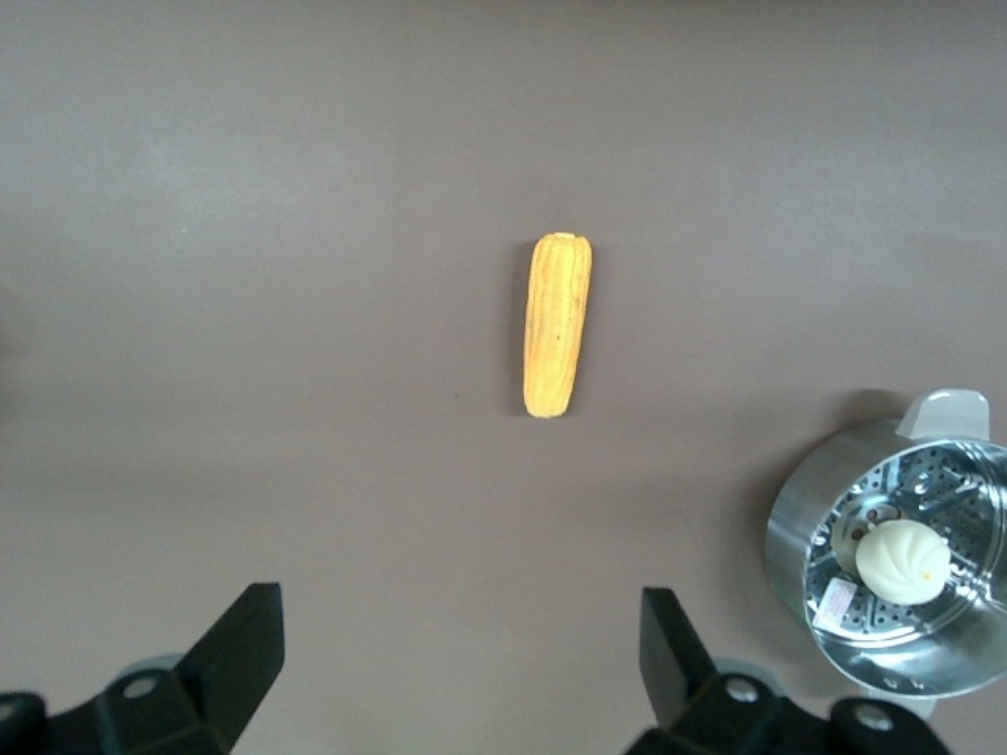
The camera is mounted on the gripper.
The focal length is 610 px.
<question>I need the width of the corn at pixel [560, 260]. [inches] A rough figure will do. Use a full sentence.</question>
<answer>For the corn at pixel [560, 260], the width is 2 in.</answer>
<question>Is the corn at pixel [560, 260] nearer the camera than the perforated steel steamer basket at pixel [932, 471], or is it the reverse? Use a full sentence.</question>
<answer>Between the corn at pixel [560, 260] and the perforated steel steamer basket at pixel [932, 471], the one closer to the camera is the corn.</answer>
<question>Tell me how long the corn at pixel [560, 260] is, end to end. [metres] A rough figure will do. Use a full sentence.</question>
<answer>The longest side of the corn at pixel [560, 260] is approximately 0.16 m.</answer>
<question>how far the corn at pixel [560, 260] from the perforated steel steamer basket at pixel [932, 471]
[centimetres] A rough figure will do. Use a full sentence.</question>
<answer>Measured in 3D, the distance from the corn at pixel [560, 260] to the perforated steel steamer basket at pixel [932, 471] is 41 cm.</answer>
